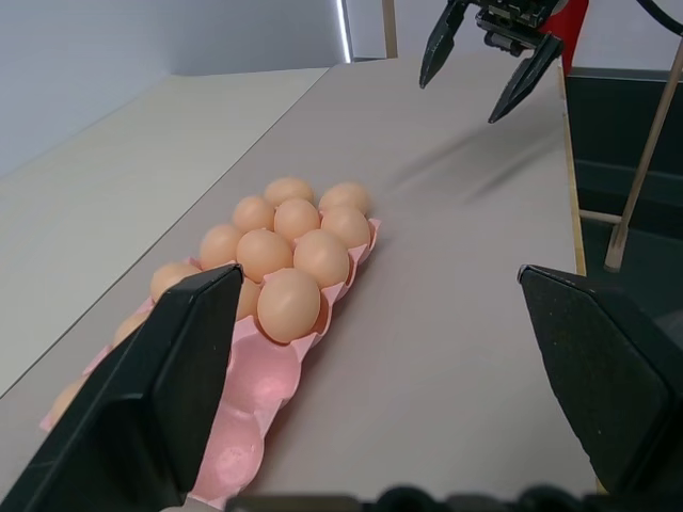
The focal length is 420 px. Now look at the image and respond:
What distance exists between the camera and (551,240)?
318mm

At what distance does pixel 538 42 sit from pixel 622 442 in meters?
0.334

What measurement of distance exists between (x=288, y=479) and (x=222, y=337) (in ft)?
0.524

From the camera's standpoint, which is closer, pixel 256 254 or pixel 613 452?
pixel 613 452

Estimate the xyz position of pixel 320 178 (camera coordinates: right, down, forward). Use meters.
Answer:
(-0.021, -0.085, 0.449)

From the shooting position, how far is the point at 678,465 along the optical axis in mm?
61

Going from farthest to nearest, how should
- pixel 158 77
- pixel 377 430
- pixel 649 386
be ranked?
pixel 158 77 → pixel 377 430 → pixel 649 386

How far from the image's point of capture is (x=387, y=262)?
0.333 metres

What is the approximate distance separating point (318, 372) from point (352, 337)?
3.4 centimetres

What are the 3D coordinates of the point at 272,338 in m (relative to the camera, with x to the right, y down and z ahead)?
(-0.041, 0.049, 0.256)

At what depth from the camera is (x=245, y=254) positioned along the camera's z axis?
0.995 feet

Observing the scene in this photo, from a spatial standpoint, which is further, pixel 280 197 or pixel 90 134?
pixel 90 134

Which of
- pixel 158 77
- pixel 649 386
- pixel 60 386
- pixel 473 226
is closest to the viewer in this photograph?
pixel 649 386

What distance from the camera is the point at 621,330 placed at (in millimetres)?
68

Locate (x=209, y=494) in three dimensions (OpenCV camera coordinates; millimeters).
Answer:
(-64, 116, 204)

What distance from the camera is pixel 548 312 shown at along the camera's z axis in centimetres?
9.1

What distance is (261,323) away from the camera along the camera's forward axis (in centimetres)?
25.7

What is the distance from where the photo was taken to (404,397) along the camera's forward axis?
240mm

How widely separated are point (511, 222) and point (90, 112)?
2.456 ft

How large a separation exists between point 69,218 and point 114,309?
211 millimetres

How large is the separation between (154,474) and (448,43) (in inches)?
14.15

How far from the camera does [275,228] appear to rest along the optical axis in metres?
0.341

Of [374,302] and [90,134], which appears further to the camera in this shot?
[90,134]
